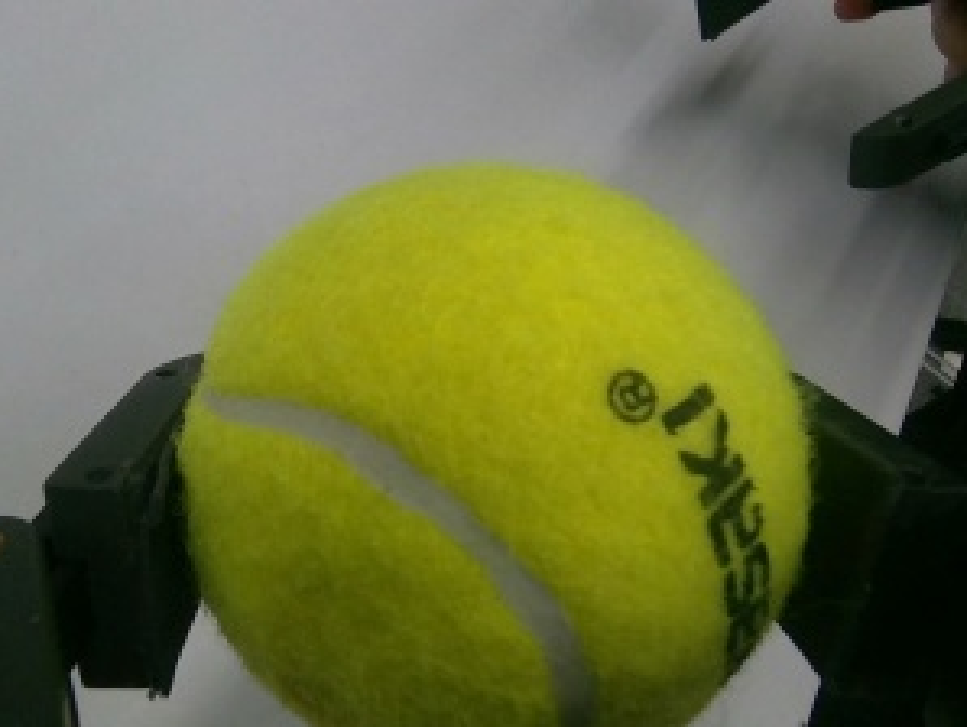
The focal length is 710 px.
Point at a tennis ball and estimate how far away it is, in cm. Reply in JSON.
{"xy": [498, 449], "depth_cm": 4.5}
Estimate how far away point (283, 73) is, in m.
0.240
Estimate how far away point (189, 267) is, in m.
0.205
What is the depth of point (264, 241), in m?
0.215
